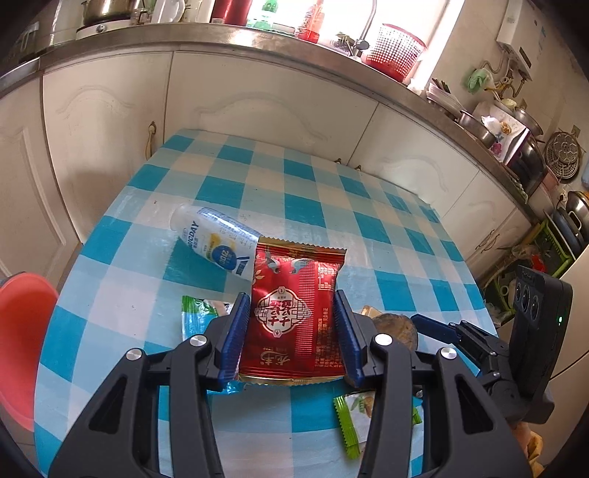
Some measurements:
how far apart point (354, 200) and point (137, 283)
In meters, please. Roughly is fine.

~0.33m

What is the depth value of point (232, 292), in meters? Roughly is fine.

Approximately 0.18m.

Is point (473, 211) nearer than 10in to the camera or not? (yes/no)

No.

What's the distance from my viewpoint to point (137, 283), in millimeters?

Approximately 157mm.

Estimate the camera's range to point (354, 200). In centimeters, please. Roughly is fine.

Around 37cm.

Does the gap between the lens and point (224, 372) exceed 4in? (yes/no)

No.

